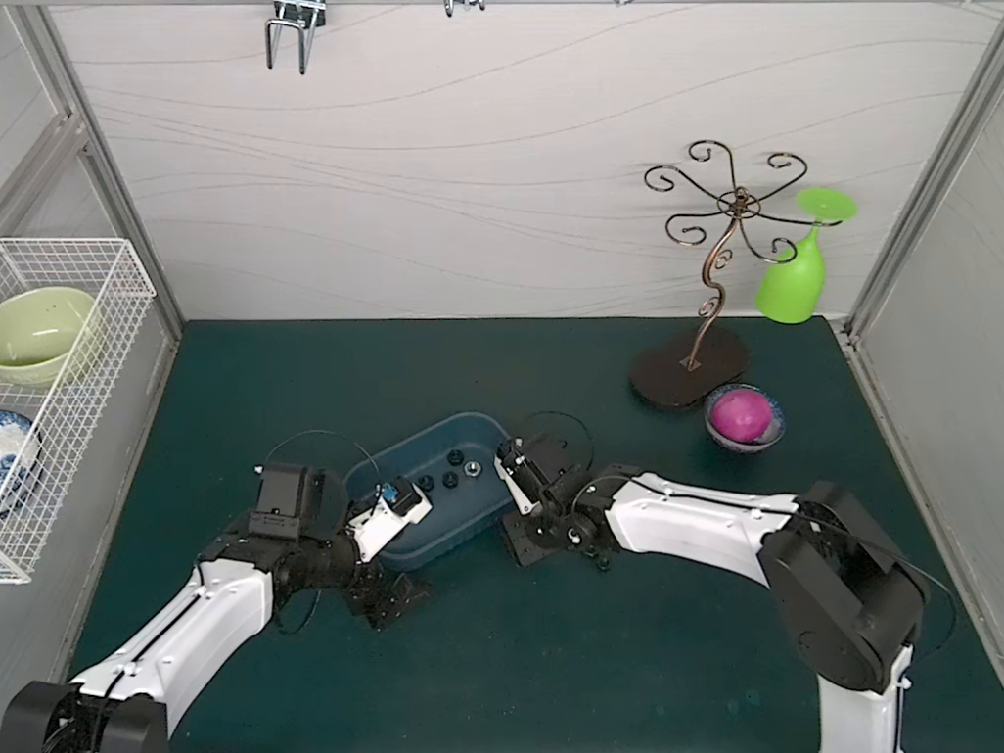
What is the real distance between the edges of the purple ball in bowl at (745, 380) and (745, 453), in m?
0.112
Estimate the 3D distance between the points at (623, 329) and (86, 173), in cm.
84.8
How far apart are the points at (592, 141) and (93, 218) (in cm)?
71.5
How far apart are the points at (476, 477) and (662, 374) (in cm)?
36.3
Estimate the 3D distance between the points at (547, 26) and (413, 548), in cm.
66.1
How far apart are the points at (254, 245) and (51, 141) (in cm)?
30.6
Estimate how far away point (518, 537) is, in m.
0.855
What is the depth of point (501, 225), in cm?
115.2
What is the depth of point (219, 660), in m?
0.548
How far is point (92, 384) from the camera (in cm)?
69.9
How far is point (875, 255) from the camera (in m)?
1.162
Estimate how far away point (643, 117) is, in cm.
96.7
